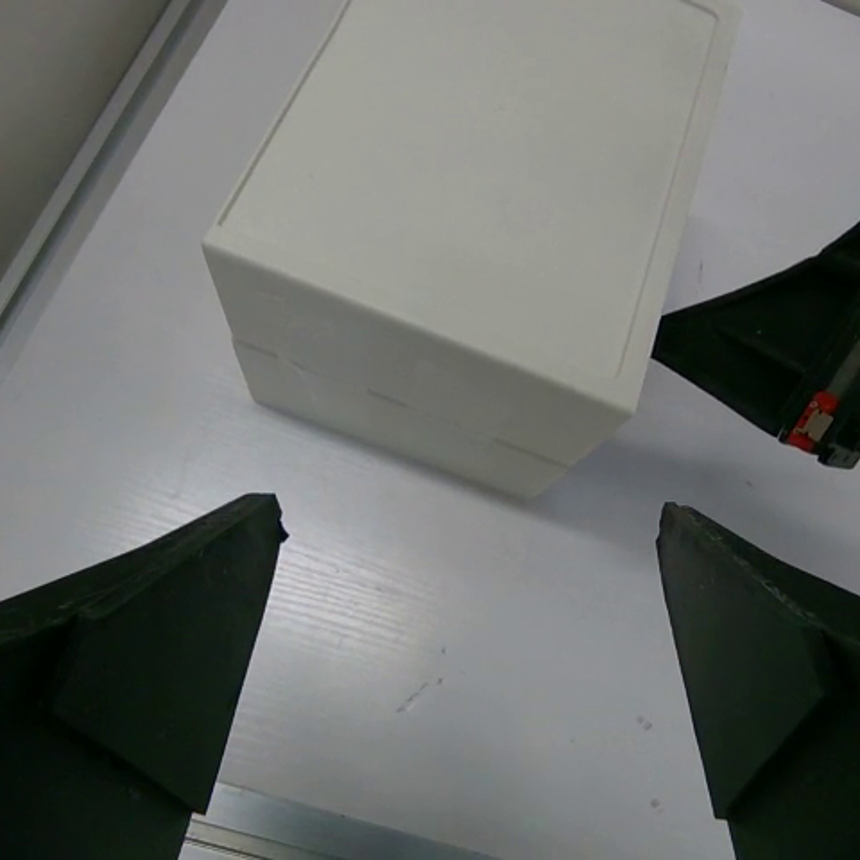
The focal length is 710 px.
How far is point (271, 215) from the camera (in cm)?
25.3
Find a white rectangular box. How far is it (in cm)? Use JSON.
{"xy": [443, 242], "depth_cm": 26.4}
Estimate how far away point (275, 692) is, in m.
0.353
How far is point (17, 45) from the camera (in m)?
0.397
